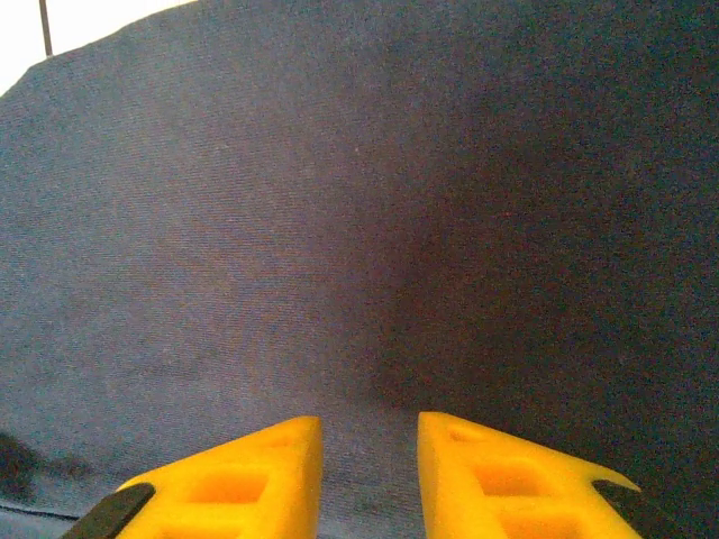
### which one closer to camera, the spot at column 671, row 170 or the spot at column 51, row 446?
spot at column 671, row 170

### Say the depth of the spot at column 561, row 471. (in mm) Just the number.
64

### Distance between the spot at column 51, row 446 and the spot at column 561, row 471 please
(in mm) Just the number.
180

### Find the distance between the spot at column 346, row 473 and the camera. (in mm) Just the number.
115

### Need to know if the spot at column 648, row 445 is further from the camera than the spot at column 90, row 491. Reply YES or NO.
NO.

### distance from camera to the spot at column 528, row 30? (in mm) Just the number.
87

